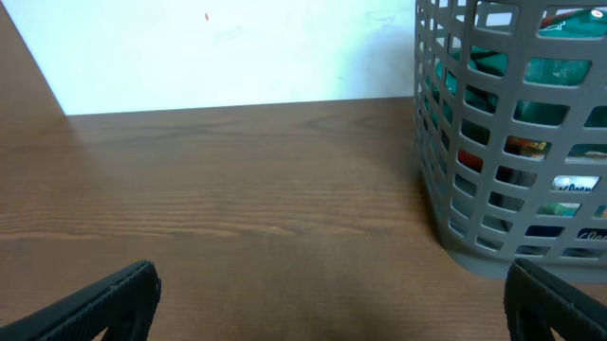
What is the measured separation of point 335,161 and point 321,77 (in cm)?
22.8

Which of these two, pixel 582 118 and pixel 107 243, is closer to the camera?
pixel 582 118

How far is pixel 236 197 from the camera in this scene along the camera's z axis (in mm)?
390

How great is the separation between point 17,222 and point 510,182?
0.530 meters

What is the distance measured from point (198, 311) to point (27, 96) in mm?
597

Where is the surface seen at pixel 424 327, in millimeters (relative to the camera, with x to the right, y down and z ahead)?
(94, 124, 241)

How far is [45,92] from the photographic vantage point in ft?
2.020

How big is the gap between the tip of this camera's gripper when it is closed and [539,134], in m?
0.158

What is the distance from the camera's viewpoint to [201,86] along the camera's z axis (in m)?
0.615

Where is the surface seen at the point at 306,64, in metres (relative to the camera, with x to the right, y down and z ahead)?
(0.002, -0.201, 0.581)

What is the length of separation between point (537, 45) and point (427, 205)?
0.760ft

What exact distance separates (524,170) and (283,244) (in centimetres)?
22.0

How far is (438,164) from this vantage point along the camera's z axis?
10.40 inches

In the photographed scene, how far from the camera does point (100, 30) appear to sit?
557mm

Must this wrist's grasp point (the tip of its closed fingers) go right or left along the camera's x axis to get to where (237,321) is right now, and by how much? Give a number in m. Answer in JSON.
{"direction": "left", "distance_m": 0.056}

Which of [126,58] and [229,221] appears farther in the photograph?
[126,58]

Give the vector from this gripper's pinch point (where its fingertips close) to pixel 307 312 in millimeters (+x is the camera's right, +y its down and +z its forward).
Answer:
(3, 86, 164)

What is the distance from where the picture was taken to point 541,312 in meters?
0.073

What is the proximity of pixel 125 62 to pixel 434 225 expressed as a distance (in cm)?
61.4

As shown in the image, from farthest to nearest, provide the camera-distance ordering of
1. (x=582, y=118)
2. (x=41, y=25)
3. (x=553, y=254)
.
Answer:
(x=41, y=25) > (x=553, y=254) > (x=582, y=118)

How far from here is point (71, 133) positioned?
58.4cm

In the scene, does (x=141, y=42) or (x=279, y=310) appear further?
(x=141, y=42)

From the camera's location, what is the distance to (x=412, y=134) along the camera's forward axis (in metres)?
0.484

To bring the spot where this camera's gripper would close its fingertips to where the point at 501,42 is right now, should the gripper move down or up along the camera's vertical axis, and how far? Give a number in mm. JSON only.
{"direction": "up", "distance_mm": 100}

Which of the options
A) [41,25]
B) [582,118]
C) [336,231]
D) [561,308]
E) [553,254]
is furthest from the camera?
[41,25]

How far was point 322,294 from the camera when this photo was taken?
0.271 meters

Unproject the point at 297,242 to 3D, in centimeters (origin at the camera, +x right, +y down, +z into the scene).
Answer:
(-0.9, 7.5, 32.2)
